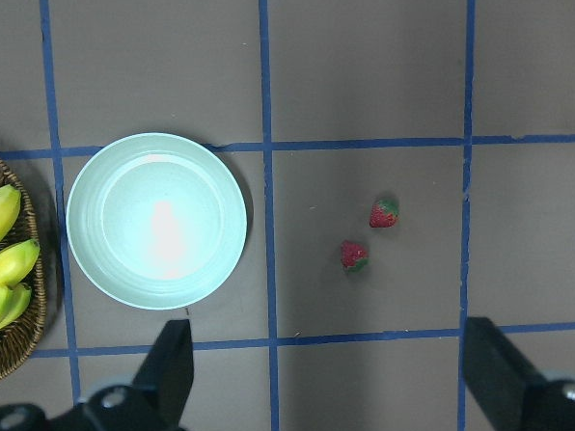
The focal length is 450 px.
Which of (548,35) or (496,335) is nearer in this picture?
(496,335)

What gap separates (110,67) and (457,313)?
1.645 feet

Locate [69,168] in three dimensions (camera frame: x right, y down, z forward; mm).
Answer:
(-246, -53, 514)

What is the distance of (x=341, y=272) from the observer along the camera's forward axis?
1.782ft

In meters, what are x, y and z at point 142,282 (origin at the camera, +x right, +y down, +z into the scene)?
(-0.167, 0.077, 0.521)

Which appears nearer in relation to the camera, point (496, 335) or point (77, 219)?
point (496, 335)

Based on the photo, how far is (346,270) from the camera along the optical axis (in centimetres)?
54.3

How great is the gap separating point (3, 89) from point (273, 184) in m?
0.315

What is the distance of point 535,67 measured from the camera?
1.730ft

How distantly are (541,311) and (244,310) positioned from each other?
37.2cm

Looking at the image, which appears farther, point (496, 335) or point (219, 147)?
point (219, 147)

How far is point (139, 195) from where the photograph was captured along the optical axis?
1.684ft

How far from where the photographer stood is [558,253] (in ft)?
1.820

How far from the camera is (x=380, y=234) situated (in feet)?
1.772

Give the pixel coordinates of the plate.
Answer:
(156,220)

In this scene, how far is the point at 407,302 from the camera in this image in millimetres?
552

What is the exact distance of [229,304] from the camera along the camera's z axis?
0.540 meters

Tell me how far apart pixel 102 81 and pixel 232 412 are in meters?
0.419
